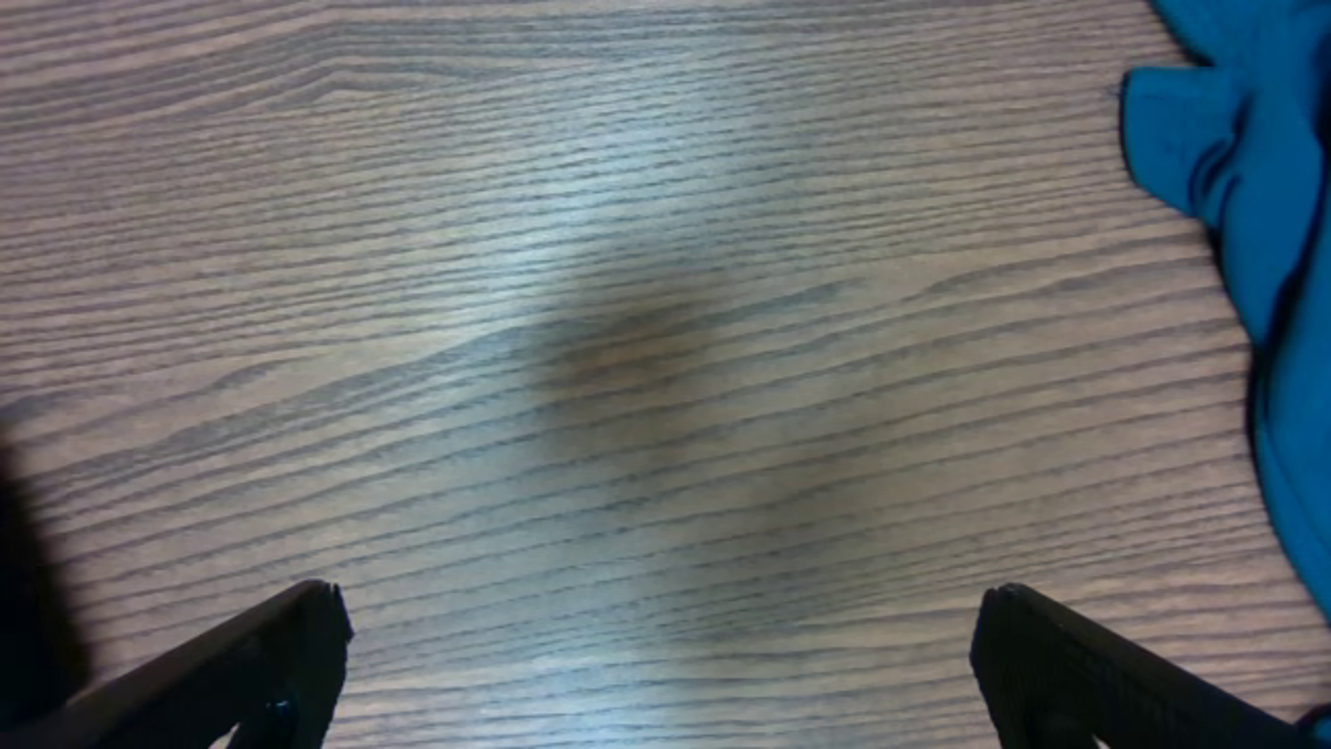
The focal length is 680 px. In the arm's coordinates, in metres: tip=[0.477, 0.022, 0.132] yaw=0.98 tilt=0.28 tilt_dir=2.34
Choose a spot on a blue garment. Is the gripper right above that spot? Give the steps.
Blue garment: at (1228, 121)
Spot straight below the gripper: (637, 411)
Error right in the picture ≈ 0.182 m
Error up in the picture ≈ 0.093 m
Picture right, in the arm's axes = (cos(yaw), sin(yaw)) = (cos(0.98), sin(0.98)) = (0.557, 0.830)
Picture up, in the arm's axes = (-sin(yaw), cos(yaw)) = (-0.830, 0.557)
Move = error right × picture right + error up × picture up = 0.182 × (0.557, 0.830) + 0.093 × (-0.830, 0.557) = (0.024, 0.203) m
Goal = tip + move = (0.477, 0.022) + (0.024, 0.203) = (0.501, 0.225) m
Length of the move = √(0.024² + 0.203²) = 0.204 m
Lined up (within 0.02 m)? 0.204 ≥ 0.02, so no
